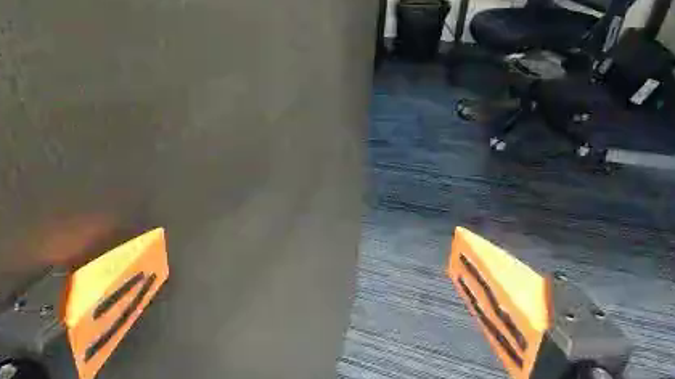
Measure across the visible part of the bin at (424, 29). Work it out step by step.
True span ≈ 32.4 cm
Endpoints: (396, 28), (443, 31)
Span in the image = sqrt((443 - 396)^2 + (31 - 28)^2) = 47 px
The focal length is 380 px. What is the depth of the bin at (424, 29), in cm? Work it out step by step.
Distance = focal length * true span / span in the image = 380 * 32.4 / 47 = 262.0 cm
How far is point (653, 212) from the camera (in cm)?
139.5
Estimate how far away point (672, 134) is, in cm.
187.9
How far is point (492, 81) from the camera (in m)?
2.461
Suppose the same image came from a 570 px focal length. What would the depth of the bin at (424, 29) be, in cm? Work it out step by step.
Distance = focal length * true span / span in the image = 570 * 32.4 / 47 = 392.9 cm
